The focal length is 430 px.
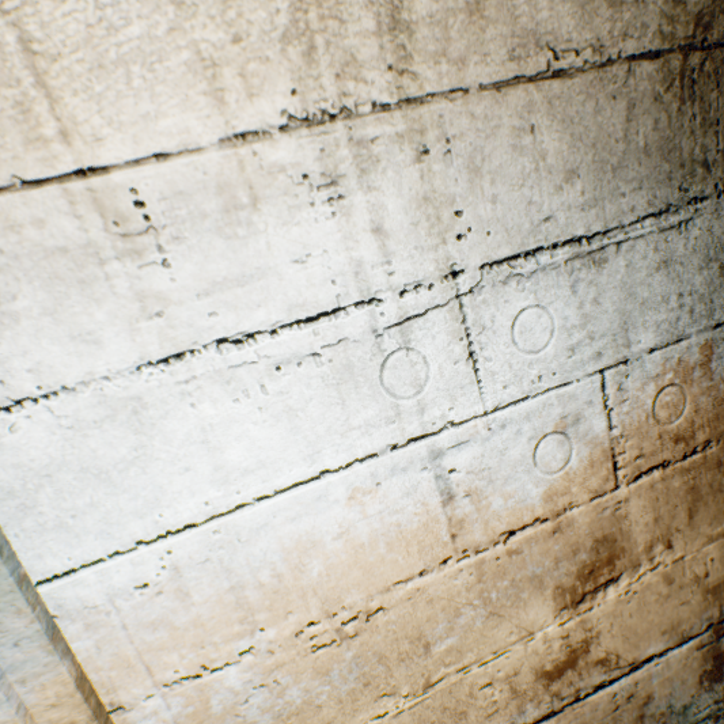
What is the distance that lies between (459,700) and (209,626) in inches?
27.7

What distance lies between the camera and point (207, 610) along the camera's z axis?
94 centimetres

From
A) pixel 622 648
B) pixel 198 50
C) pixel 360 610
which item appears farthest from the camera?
pixel 622 648

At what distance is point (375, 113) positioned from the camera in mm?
831

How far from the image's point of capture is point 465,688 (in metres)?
1.13

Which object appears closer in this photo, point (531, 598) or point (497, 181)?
point (497, 181)

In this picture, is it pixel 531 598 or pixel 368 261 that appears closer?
pixel 368 261

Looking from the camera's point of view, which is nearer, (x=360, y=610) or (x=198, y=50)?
(x=198, y=50)

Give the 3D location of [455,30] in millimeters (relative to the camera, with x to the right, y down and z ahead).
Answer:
(179, -621, 817)

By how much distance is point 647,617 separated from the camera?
48.8 inches

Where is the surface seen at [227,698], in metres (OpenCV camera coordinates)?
(-0.30, 0.76, 0.99)

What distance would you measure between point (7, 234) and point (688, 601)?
6.29 feet

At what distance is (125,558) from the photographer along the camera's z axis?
0.89m

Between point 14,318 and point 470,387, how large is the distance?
88 centimetres

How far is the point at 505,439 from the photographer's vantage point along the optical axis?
1.03 meters

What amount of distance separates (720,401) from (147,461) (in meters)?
1.46

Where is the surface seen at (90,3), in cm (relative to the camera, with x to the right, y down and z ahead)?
(-40, -53, 69)

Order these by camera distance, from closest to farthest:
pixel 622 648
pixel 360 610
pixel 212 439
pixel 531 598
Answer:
1. pixel 212 439
2. pixel 360 610
3. pixel 531 598
4. pixel 622 648

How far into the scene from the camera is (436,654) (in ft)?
3.58

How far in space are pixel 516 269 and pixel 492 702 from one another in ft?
3.83

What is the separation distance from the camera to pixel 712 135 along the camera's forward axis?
1.01 m

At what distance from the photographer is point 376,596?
3.37 feet

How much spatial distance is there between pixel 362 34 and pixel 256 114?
24 cm
